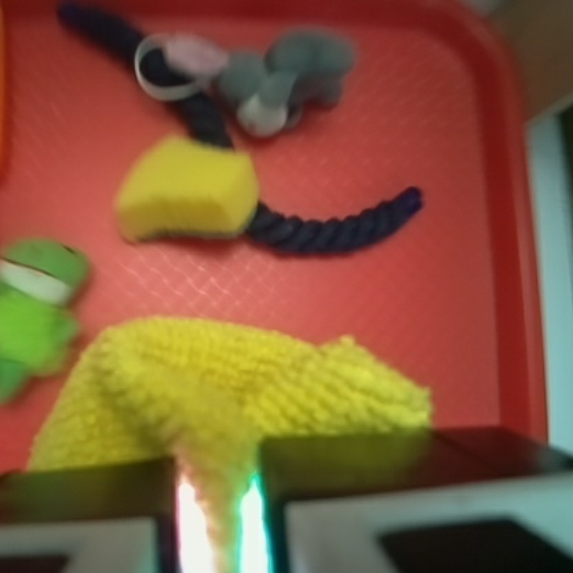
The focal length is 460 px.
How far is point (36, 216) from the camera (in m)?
0.22
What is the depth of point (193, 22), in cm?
22.6
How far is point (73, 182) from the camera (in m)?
0.22
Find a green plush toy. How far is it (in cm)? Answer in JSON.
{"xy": [22, 327], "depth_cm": 18.9}
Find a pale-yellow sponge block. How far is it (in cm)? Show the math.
Position in the image: (188, 189)
Edges: (119, 190), (257, 185)
Size in pixels = √((257 − 119)² + (190 − 185)²) = 138 px
Actual size ≈ 6.0 cm
Distance = focal length × actual size ÷ size in pixels = 460 × 6.0 ÷ 138 = 20.0 cm
